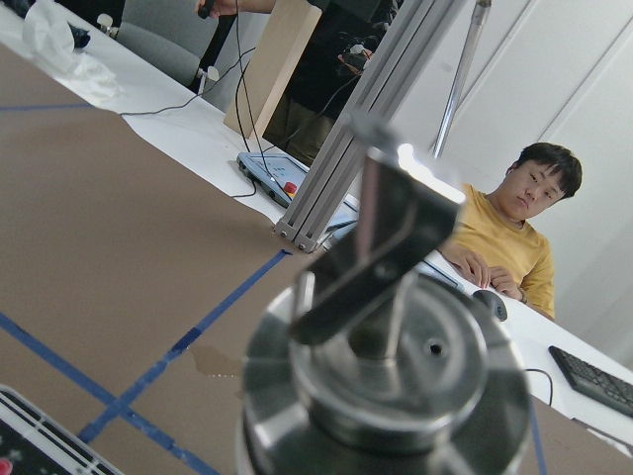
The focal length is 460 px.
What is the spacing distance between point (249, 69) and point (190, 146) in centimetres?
35.3

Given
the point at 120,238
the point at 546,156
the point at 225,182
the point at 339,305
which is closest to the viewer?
the point at 339,305

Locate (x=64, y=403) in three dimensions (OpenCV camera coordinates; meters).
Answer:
(-0.174, 0.115, 0.315)

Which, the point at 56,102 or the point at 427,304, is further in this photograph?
the point at 56,102

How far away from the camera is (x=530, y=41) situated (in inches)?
83.99

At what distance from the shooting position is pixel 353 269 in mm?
135

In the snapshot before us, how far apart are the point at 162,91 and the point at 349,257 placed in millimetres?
1280

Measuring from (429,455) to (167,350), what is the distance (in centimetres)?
31.3

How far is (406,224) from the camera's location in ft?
0.41

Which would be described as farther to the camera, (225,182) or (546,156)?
(546,156)

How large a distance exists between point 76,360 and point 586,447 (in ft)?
2.09

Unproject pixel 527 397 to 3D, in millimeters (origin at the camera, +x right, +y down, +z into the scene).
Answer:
(68, 53, 149)

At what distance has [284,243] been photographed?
658 mm

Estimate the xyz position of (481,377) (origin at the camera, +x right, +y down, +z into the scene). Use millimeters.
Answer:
(52, 45, 147)

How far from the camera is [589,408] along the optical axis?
945 mm

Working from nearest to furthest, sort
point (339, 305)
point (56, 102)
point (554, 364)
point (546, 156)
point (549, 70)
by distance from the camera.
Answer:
point (339, 305), point (56, 102), point (554, 364), point (546, 156), point (549, 70)

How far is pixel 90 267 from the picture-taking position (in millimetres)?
436

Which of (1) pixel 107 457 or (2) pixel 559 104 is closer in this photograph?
(1) pixel 107 457

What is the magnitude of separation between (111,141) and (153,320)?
14.30 inches

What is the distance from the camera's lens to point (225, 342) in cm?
44.2

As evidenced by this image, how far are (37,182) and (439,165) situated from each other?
1.675 feet

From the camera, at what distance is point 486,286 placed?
1.24 meters

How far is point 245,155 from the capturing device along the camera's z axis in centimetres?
109.7
